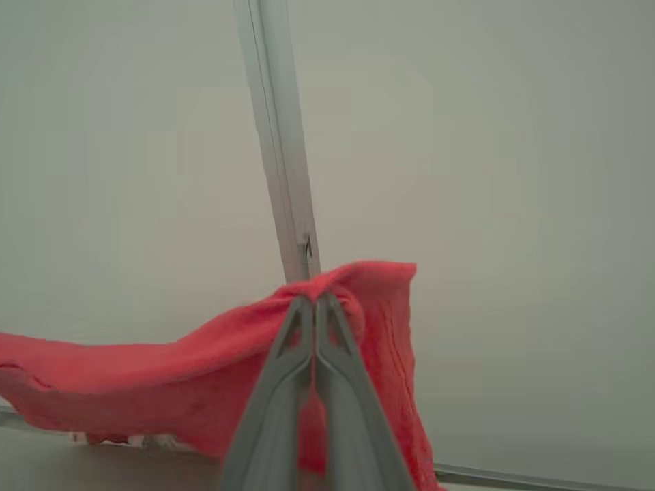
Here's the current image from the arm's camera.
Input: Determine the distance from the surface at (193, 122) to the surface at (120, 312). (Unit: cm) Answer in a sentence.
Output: In the real scene, the surface at (193, 122) and the surface at (120, 312) are separated by 40.4 cm, point to point.
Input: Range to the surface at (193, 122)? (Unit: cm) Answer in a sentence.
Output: Looking through the camera, the surface at (193, 122) is about 47.6 cm away.
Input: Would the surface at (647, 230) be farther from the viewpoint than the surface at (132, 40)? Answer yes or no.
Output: No
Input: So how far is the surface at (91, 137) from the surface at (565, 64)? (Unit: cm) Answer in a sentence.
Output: The surface at (91, 137) and the surface at (565, 64) are 63.3 cm apart.
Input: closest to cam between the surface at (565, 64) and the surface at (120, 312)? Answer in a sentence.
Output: Of the surface at (565, 64) and the surface at (120, 312), the shallower in depth is the surface at (565, 64).
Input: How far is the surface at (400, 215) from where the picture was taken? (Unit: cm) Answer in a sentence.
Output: In camera coordinates, the surface at (400, 215) has a depth of 44.2 cm.
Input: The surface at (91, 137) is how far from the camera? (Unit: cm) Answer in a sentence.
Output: Looking through the camera, the surface at (91, 137) is about 51.7 cm away.
